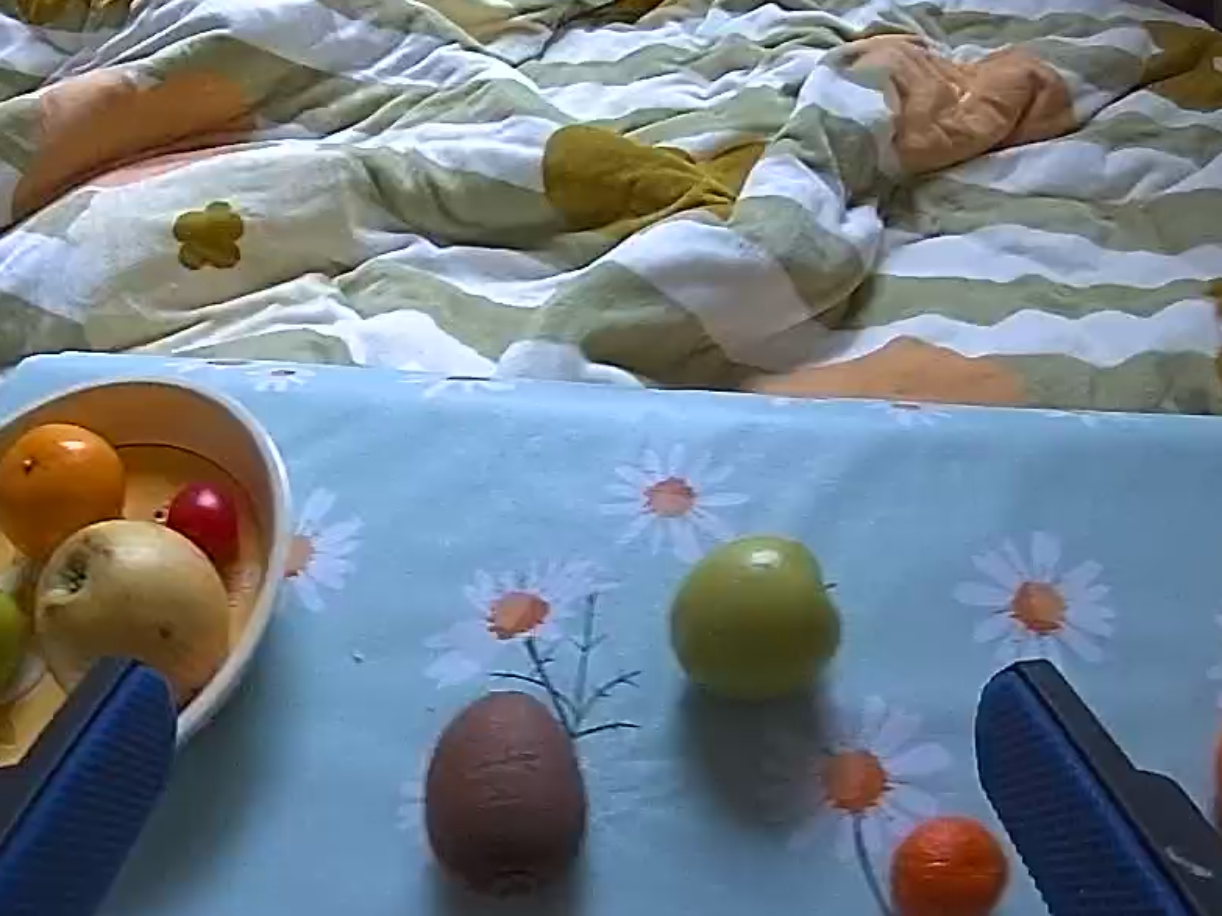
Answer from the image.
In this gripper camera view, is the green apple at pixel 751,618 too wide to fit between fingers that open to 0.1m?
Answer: no
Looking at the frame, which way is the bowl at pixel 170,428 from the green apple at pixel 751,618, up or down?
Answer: up
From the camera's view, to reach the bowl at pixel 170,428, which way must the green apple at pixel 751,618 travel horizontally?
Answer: left
